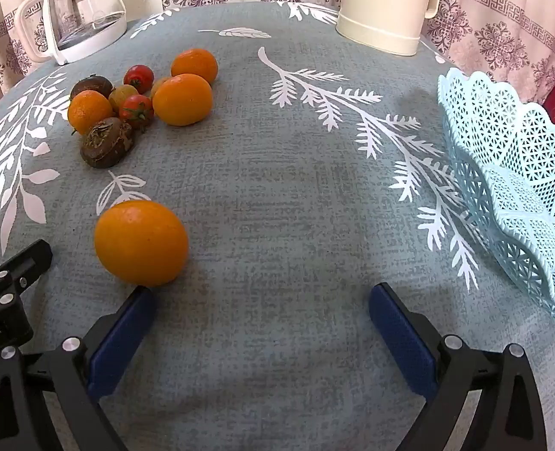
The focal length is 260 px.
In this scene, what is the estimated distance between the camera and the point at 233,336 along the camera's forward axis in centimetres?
10.0

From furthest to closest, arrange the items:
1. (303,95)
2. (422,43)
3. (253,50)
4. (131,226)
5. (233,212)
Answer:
(422,43)
(253,50)
(303,95)
(233,212)
(131,226)

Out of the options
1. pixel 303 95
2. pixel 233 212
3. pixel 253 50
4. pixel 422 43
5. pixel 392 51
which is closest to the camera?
pixel 233 212

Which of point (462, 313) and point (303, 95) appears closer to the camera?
point (462, 313)

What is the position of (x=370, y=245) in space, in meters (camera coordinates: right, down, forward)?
(0.046, 0.010, 0.124)

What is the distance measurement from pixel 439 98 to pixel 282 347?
15.2 centimetres

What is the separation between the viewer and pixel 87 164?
150 millimetres

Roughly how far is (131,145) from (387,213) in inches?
6.70

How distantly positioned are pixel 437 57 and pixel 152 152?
39.5 centimetres

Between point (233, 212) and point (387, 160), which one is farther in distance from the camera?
point (387, 160)

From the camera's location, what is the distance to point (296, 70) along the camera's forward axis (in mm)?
209

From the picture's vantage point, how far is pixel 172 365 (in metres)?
0.091

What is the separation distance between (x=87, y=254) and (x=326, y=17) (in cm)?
46.2

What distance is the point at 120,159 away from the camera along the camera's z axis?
15.1 centimetres

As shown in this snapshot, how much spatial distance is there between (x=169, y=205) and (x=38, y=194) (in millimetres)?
118

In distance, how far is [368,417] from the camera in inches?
3.16

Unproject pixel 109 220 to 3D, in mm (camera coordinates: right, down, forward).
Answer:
(-66, -1, 89)

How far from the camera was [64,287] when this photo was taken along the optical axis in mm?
103

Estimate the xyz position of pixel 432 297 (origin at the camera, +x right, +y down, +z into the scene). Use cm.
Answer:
(7.6, 3.6, 11.0)

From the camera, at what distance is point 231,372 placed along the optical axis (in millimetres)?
91

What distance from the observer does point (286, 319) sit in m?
0.105

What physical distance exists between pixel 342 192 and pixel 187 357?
11.1cm

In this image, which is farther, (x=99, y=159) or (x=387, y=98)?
(x=387, y=98)
